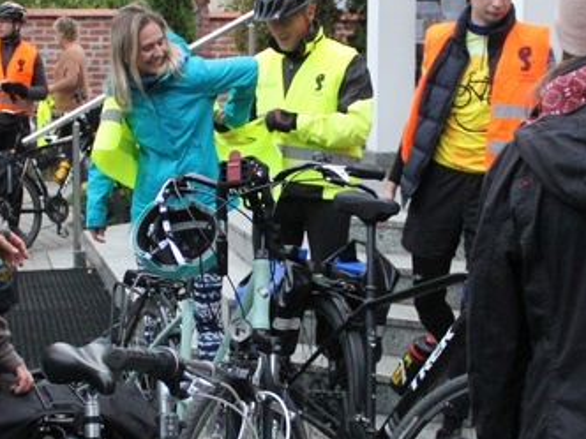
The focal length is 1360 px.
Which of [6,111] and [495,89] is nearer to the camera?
[495,89]

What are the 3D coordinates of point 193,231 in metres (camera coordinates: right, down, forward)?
(-0.36, 0.04, 4.91)

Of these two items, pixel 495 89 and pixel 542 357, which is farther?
pixel 495 89

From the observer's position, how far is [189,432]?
415 centimetres

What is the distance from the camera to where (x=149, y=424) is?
3.27 meters

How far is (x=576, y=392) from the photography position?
226 cm

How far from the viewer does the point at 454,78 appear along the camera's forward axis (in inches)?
217

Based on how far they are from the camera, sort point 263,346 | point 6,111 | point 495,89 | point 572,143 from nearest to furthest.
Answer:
point 572,143, point 263,346, point 495,89, point 6,111

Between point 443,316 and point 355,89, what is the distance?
105cm

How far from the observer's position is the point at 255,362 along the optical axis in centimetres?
433

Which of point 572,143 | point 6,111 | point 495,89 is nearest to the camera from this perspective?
point 572,143

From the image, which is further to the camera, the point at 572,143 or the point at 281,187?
the point at 281,187

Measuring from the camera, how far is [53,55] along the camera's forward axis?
65.1ft

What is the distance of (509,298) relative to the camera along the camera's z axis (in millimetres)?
2356

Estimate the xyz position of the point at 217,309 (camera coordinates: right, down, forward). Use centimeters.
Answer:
(-30, 36, 541)

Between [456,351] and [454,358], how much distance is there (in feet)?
0.10

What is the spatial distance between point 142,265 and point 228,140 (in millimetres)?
1006

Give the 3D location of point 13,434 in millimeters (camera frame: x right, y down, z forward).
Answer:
(-661, 510, 3242)

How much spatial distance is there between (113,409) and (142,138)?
101 inches

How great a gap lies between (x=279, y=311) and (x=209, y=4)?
19427mm

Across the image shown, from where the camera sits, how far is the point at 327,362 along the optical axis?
485 centimetres

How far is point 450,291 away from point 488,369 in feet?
14.4

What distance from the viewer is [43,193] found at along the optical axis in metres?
12.2
